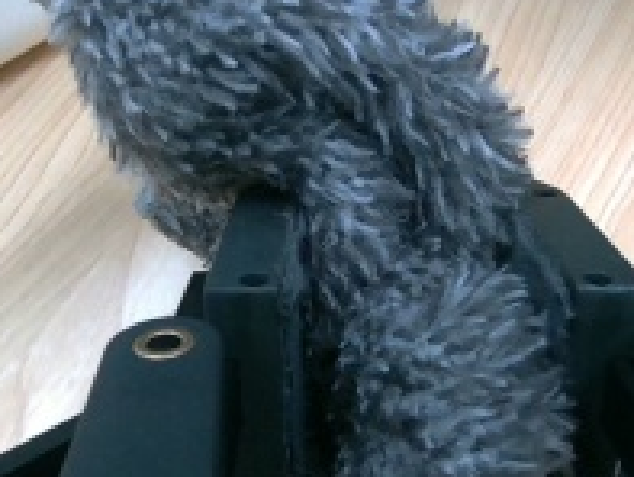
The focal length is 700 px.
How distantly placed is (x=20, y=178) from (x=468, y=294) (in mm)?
174

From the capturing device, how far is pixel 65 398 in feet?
0.570

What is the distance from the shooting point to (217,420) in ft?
0.213

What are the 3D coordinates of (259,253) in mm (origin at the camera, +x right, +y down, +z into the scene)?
(-7, 2, 84)

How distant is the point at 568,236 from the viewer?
0.088m

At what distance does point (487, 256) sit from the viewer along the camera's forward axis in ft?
0.295

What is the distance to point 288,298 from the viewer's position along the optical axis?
0.083m

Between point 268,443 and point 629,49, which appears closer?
point 268,443

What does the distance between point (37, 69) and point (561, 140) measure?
0.178 metres

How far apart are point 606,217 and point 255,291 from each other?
0.462 feet

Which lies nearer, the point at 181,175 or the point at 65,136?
the point at 181,175

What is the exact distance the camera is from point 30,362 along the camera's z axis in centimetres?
18.1

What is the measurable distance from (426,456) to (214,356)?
0.027 meters

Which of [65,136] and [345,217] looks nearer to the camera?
[345,217]

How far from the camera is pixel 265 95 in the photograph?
0.091m

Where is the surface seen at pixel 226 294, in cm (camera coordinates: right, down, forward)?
(-1.0, 0.6, 7.7)

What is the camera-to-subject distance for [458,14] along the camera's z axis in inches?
9.70

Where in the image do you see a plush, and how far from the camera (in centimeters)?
(288, 69), 9.0 centimeters
